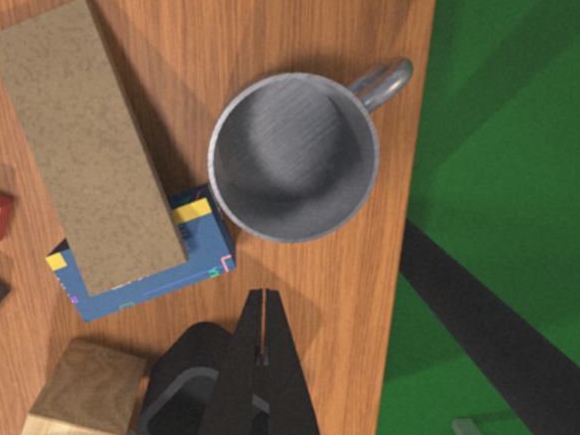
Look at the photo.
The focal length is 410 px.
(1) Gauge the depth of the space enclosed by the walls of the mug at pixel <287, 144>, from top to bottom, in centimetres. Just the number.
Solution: 5.1
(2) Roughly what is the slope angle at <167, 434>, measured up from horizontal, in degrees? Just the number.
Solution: 90
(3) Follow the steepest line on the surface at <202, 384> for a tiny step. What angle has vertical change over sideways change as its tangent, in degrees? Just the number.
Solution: 0
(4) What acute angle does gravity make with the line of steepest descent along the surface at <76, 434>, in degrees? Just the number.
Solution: 90
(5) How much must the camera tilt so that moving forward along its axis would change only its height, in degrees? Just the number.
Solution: 22
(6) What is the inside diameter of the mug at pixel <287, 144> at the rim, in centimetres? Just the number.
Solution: 6.8
